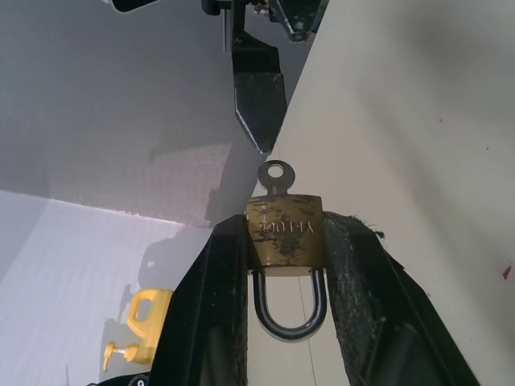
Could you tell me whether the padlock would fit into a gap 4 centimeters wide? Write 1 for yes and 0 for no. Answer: 1
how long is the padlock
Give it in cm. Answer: roughly 5.8 centimeters
